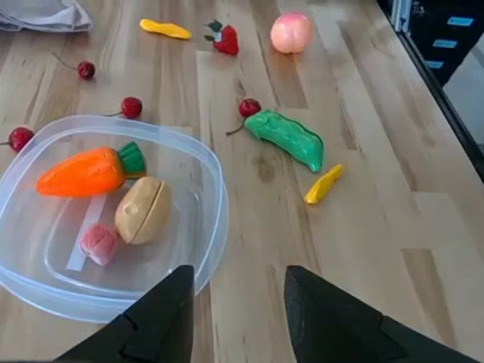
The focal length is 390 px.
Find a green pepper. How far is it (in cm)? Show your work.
Position in the image: (271, 127)
Opposite edges: (253, 115), (322, 157)
Apparent size = √((322 − 253)² + (157 − 115)²) = 81 px
Actual size ≈ 8.0 cm
Depth = focal length × actual size / apparent size = 390 × 8.0 / 81 = 38.5 cm
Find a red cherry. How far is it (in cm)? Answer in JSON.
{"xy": [22, 135], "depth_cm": 35.0}
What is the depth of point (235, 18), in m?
0.541
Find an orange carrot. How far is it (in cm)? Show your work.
Position in the image: (91, 173)
Opposite edges: (36, 184), (143, 161)
Apparent size = √((143 − 36)² + (184 − 161)²) = 109 px
Actual size ≈ 8.5 cm
Depth = focal length × actual size / apparent size = 390 × 8.5 / 109 = 30.4 cm
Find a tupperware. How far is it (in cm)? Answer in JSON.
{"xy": [35, 225], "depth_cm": 31.0}
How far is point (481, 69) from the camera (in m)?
2.366
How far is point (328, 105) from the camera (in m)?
0.455
